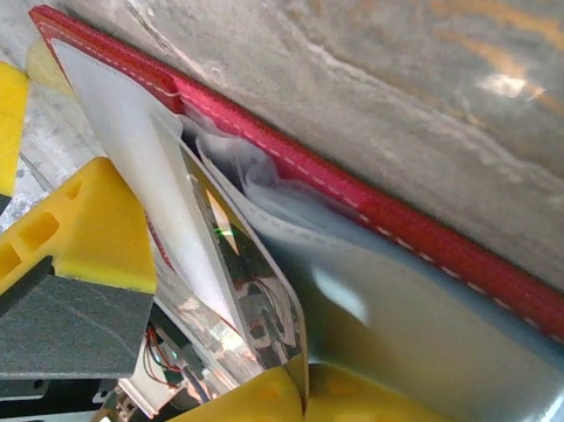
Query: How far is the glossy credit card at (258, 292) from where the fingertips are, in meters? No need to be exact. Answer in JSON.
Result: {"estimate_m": 0.02}
